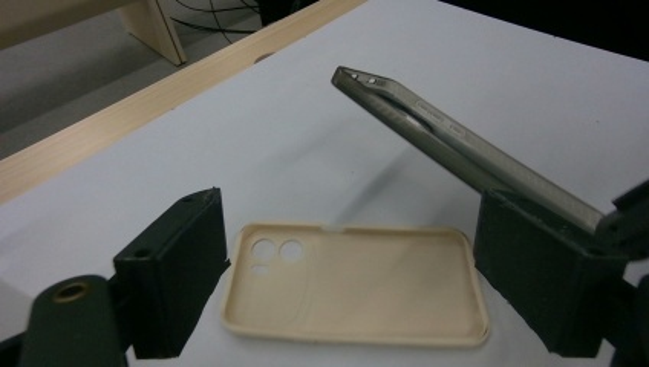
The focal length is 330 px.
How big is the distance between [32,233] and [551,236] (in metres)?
0.349

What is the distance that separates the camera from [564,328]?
0.067 m

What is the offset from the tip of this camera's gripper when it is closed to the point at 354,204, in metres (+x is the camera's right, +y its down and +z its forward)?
(0.015, 0.009, 0.161)

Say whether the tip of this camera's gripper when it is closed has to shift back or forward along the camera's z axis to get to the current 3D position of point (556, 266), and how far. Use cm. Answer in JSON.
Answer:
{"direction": "back", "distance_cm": 4.5}

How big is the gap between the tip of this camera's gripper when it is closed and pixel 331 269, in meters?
0.135

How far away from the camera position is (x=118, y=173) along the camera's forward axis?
1.004 ft

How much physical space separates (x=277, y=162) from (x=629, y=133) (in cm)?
33.0

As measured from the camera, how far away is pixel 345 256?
0.244 m

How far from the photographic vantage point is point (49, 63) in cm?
174.7

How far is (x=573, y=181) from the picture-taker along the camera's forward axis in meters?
0.280

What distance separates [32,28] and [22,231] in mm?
1397

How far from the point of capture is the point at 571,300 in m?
0.065

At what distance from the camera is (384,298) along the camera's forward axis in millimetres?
223

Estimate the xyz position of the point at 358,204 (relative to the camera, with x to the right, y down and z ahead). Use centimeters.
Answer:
(2.9, 1.7, 27.5)

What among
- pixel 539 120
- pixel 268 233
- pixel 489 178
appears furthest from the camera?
pixel 539 120

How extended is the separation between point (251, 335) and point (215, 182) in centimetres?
13.8

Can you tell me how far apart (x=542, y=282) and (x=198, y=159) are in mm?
297

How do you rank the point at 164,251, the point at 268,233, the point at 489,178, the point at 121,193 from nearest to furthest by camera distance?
the point at 164,251
the point at 489,178
the point at 268,233
the point at 121,193

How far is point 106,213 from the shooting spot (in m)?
0.278

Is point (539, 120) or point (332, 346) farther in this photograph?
point (539, 120)

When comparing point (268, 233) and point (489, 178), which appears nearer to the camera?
point (489, 178)

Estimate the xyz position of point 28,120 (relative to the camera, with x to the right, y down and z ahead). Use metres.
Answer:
(-1.306, -0.282, 1.456)

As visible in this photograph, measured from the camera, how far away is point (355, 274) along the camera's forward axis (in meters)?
0.235

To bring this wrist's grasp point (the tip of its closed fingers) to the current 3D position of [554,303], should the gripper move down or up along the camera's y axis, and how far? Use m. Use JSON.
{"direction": "down", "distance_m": 0.018}

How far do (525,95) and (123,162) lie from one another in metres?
0.414

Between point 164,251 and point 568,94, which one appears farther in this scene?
point 568,94

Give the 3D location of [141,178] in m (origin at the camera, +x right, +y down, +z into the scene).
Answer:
(-0.166, -0.005, 0.301)
